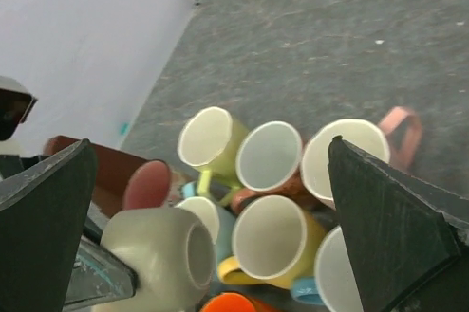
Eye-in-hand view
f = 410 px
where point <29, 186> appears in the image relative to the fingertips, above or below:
below
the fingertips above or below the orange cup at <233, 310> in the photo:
above
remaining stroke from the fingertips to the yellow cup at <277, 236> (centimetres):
7
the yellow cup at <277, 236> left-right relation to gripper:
right
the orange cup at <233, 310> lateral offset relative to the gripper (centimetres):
2 to the right
